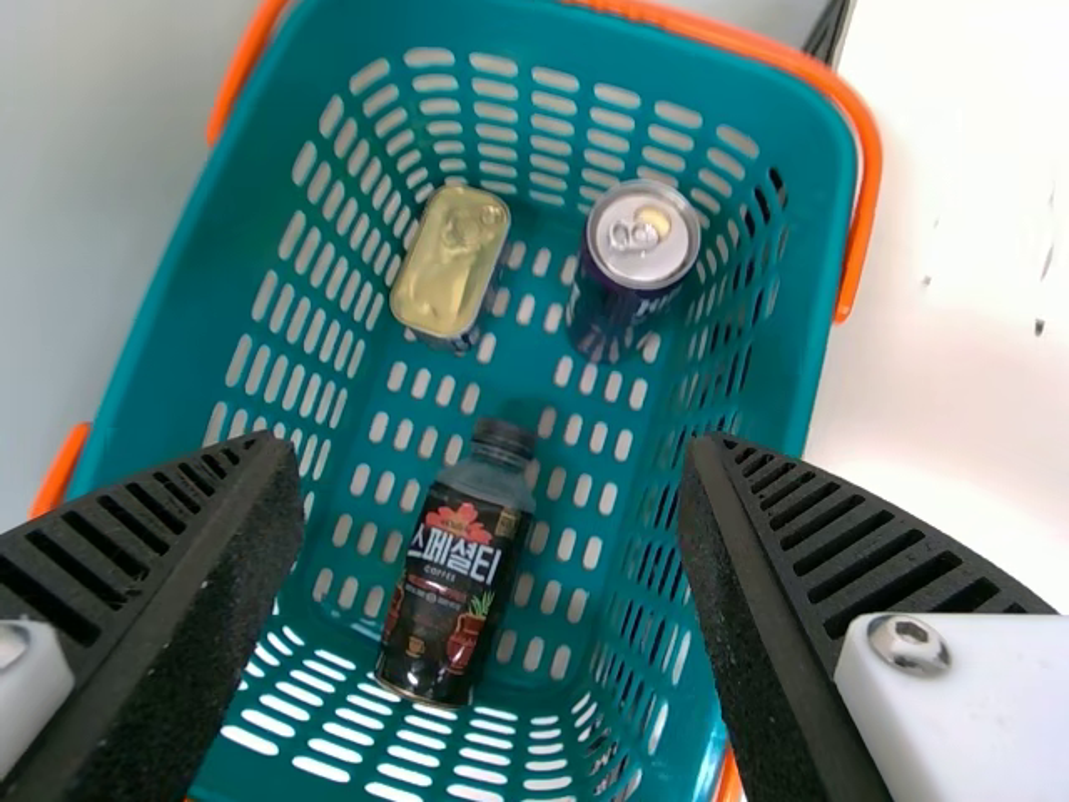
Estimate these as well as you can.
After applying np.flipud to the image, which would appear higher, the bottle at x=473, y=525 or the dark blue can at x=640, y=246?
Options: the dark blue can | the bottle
the bottle
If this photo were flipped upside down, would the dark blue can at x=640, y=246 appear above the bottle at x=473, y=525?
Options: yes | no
no
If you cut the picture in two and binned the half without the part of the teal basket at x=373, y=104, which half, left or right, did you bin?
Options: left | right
right
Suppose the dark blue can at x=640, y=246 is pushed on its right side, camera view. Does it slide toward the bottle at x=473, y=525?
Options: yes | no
yes
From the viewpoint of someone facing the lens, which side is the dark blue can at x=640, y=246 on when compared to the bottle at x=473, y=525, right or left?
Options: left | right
left
